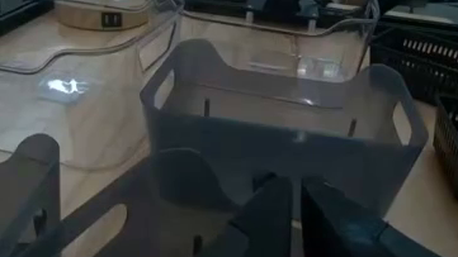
- In which direction and by how much should the end effector translate sideways to align with the grey basket @ (274, 134)? No need to be exact.
- Left 4 mm
- Estimate how much forward motion is left before the fingertips draw even with the grey basket @ (274, 134). No need to be exact.
- 156 mm
